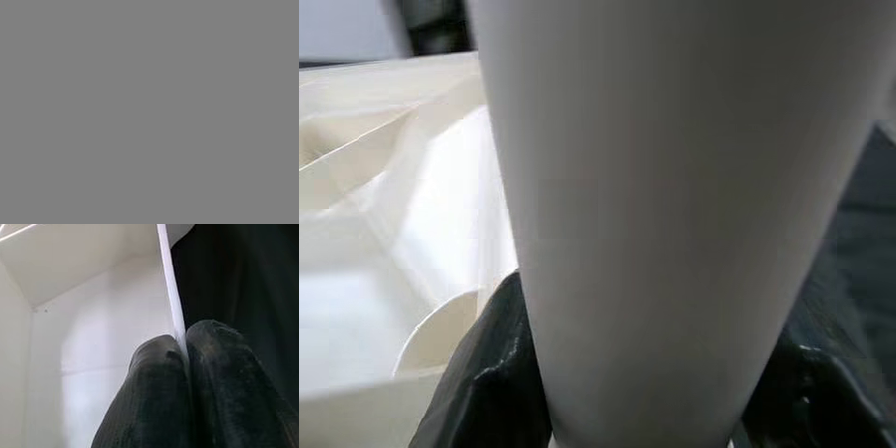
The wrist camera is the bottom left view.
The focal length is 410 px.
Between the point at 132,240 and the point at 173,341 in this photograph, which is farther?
the point at 132,240

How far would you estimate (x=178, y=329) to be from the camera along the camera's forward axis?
0.10 meters

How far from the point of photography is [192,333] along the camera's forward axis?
83 mm

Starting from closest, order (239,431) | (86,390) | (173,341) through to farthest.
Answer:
1. (239,431)
2. (173,341)
3. (86,390)

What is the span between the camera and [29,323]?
0.565ft

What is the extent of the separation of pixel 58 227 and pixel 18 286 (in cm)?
3.1

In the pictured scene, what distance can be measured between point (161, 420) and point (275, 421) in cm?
1.7

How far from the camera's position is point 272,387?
0.219 feet

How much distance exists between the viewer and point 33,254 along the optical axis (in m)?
0.16

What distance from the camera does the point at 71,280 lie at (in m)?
0.18

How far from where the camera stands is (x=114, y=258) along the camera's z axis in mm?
176

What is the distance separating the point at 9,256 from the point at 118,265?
4.8 cm

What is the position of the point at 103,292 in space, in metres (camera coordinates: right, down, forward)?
(-0.019, -0.019, 0.175)

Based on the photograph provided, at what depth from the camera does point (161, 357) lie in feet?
0.24

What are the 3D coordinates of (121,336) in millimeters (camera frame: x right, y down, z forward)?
(-10, 0, 156)

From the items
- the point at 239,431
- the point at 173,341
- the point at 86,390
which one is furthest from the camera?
the point at 86,390

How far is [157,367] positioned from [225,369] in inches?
0.46

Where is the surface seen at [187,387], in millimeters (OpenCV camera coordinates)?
(7, 9, 72)

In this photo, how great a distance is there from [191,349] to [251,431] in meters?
0.03

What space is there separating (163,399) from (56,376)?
10.1 centimetres

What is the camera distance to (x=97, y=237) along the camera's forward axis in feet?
0.53

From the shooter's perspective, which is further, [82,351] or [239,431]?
[82,351]

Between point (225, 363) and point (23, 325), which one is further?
point (23, 325)
